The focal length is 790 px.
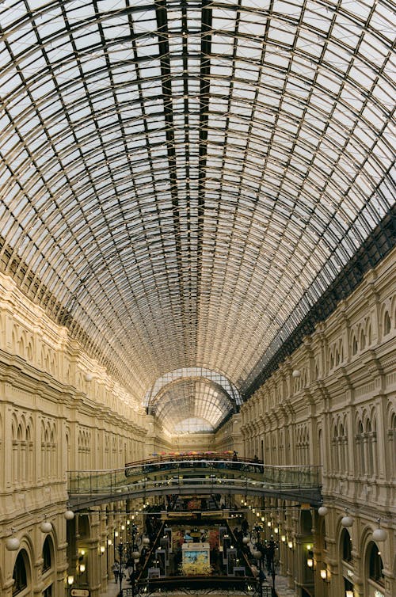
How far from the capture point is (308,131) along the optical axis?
43.9 metres

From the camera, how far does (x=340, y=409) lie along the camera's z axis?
1802 inches

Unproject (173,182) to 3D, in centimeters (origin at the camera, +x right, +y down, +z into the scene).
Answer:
(-183, -852, 5834)

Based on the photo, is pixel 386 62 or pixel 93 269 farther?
pixel 93 269

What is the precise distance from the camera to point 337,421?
47.4 m

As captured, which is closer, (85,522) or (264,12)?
(264,12)

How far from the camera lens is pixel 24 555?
4062cm

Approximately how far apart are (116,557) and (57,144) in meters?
48.5

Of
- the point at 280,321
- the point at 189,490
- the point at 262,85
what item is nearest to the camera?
the point at 262,85

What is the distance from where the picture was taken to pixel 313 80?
128ft

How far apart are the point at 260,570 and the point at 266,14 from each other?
38947 mm

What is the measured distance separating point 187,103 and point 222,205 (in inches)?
678

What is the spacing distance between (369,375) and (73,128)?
20.4 meters

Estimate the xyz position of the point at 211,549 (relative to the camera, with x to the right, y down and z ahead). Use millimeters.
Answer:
(1009, 18256, 57875)

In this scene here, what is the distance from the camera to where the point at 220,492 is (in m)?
58.5

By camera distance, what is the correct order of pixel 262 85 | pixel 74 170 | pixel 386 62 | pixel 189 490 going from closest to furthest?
pixel 386 62 → pixel 262 85 → pixel 74 170 → pixel 189 490

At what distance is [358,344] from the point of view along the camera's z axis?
41469mm

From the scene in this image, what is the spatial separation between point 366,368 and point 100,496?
26512mm

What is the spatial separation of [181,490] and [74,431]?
29.6 ft

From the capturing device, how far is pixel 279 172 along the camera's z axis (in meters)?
52.2

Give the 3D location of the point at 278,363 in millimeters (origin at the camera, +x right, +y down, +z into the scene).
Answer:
(7979, 6485, 78875)

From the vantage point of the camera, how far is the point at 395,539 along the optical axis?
32500mm

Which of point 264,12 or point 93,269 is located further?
point 93,269
